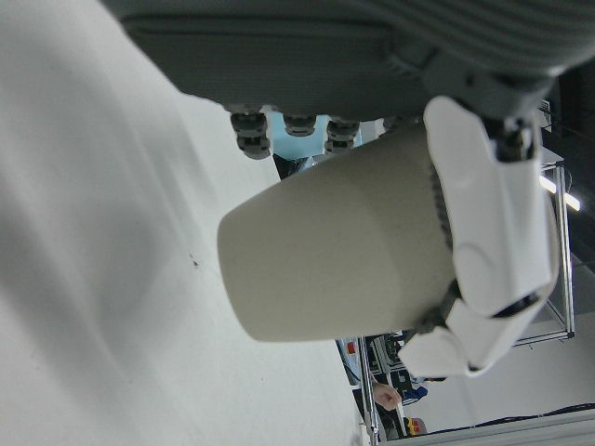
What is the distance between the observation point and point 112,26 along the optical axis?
0.235m

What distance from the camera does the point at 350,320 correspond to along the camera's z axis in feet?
0.394

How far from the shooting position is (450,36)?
0.203 ft

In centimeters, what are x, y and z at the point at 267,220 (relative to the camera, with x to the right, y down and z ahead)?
(-0.9, 0.0, 12.6)

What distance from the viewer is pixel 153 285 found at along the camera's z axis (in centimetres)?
21.3

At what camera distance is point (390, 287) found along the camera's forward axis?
11.1 centimetres

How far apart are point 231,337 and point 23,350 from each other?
0.164 meters

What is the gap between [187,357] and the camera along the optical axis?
0.227 m

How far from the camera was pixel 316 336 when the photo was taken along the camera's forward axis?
0.439ft

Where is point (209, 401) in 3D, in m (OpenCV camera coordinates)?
(-0.050, 0.100, 0.238)

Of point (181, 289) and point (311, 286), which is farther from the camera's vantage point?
point (181, 289)

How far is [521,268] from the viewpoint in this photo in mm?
79

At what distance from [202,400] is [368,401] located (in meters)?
0.563

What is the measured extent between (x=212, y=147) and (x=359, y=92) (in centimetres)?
27.2

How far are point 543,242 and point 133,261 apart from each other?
0.569ft

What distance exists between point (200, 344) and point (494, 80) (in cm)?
21.8

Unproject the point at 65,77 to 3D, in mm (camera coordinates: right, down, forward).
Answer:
(-101, -62, 185)

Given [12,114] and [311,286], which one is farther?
[12,114]

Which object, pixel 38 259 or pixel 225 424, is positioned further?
pixel 225 424

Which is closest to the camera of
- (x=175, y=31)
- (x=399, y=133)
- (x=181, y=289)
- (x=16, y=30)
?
(x=175, y=31)

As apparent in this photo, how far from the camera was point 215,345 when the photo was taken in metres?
0.262

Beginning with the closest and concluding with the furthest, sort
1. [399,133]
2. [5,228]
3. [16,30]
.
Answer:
[399,133] → [5,228] → [16,30]
